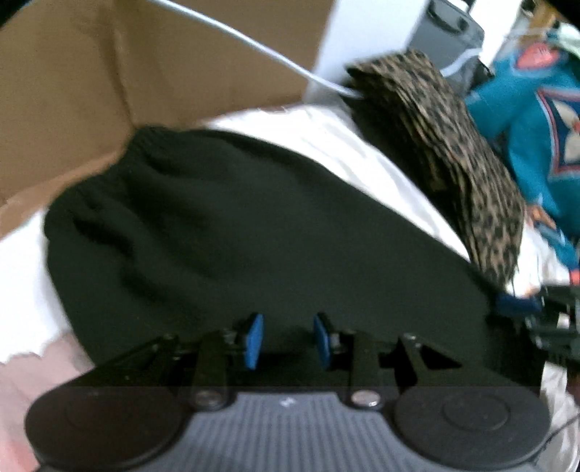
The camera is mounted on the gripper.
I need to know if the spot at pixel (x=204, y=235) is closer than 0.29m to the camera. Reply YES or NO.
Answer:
YES
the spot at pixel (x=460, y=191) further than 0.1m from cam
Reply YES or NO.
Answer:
YES
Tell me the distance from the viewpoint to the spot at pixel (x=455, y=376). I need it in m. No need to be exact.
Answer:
0.06m
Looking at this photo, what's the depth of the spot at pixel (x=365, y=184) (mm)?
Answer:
245mm
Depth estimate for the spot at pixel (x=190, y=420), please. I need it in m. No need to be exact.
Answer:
0.05m
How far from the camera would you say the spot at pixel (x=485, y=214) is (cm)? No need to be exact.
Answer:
23cm
